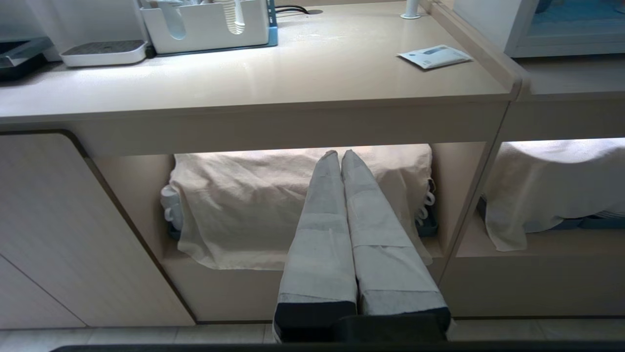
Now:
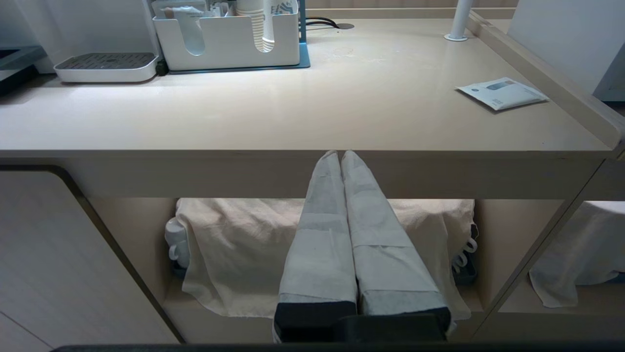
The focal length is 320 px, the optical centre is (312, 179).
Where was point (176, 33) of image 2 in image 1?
[161, 20]
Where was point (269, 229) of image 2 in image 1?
[250, 190]
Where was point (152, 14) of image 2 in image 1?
[139, 5]
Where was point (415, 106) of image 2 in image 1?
[360, 70]
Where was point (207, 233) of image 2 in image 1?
[197, 197]
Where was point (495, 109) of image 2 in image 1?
[424, 68]
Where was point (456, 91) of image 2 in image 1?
[397, 56]
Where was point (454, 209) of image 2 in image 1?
[411, 165]
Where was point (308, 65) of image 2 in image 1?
[276, 44]
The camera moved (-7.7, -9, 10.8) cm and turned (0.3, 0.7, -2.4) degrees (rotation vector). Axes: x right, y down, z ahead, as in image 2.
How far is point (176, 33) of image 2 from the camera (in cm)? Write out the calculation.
Same point in image 1: (161, 20)
Lens distortion: small
Without the rotation = (161, 20) rotated by (-0.3, -0.7, 2.4) degrees = (163, 15)
Disparity in y = 15 - 33 = -18 px
Pixels from centre = 15 - 179 = -164 px
Depth = (focal length * move down - pixels from centre * move ahead) / disparity = (320 * (-9) - (-164) * 10.8) / (-18) = (-2880 - (-1771.2)) / (-18) = -1108.8 / (-18) = 61.6 cm
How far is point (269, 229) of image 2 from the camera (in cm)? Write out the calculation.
Same point in image 1: (250, 190)
Lens distortion: small
Without the rotation = (250, 190) rotated by (-0.3, -0.7, 2.4) degrees = (245, 189)
Disparity in y = 189 - 229 = -40 px
Pixels from centre = 189 - 179 = 10 px
Depth = (focal length * move down - pixels from centre * move ahead) / disparity = (320 * (-9) - 10 * 10.8) / (-40) = (-2880 - 108) / (-40) = -2988 / (-40) = 74.7 cm
